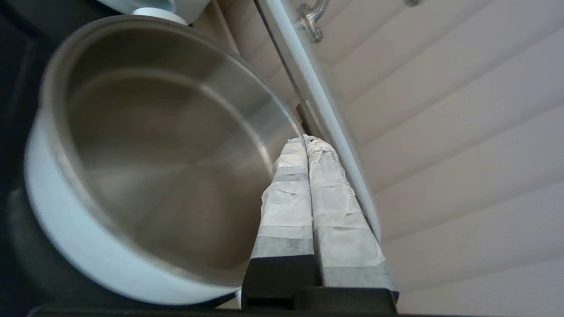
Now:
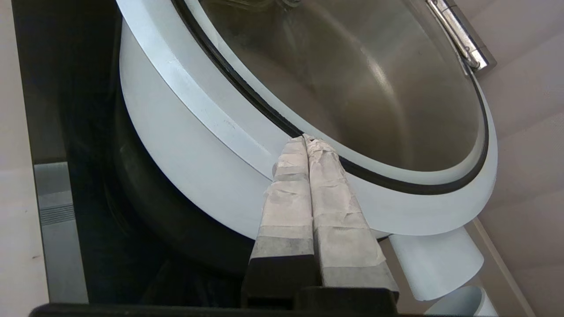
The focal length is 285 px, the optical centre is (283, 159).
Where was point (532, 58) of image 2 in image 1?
[358, 155]
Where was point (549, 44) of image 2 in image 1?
[366, 148]
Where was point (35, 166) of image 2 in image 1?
out of view
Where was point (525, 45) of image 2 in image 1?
[355, 146]
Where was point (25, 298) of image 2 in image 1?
out of view
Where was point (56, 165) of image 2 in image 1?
out of view
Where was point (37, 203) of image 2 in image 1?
out of view
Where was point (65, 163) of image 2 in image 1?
out of view
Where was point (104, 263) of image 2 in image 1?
out of view
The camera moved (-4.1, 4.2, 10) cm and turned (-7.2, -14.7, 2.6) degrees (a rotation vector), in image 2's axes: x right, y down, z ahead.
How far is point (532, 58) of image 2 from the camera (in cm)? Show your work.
Same point in image 1: (358, 155)
Lens distortion: small
Corrected for the turn = (358, 155) rotated by (7.2, 14.7, -2.6) degrees = (444, 111)
Shift in x = 444 - 532 = -88 px
Pixels from centre = 444 - 283 = 161 px
Depth = (focal length * move right - pixels from centre * move ahead) / shift = (285 * (-4.1) - 161 * 10) / (-88) = (-1168.5 - 1610) / (-88) = -2778.5 / (-88) = 31.6 cm
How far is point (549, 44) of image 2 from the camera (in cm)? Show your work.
Same point in image 1: (366, 148)
Lens distortion: small
Corrected for the turn = (366, 148) rotated by (7.2, 14.7, -2.6) degrees = (454, 102)
Shift in x = 454 - 549 = -95 px
Pixels from centre = 454 - 283 = 171 px
Depth = (focal length * move right - pixels from centre * move ahead) / shift = (285 * (-4.1) - 171 * 10) / (-95) = (-1168.5 - 1710) / (-95) = -2878.5 / (-95) = 30.3 cm
